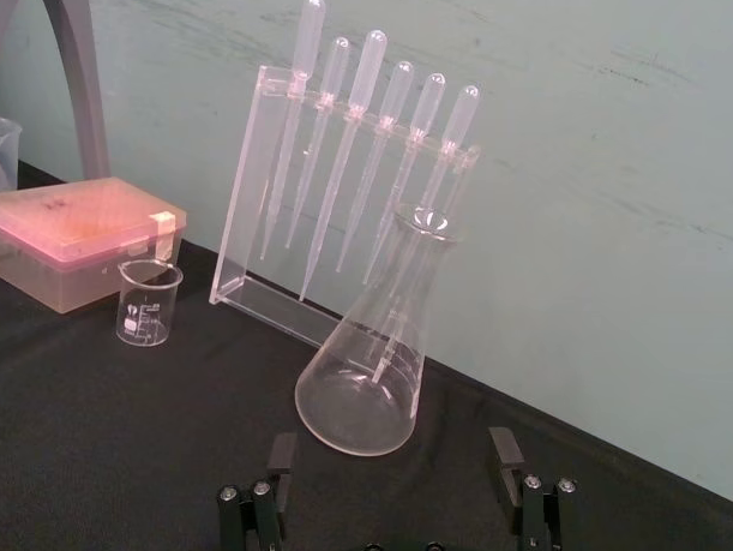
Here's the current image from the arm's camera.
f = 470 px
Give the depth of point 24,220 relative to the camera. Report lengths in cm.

31.3 centimeters.

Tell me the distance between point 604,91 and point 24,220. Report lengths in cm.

56.8 centimeters.

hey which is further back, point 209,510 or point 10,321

Point 10,321.

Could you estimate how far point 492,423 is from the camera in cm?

37.1 centimeters.

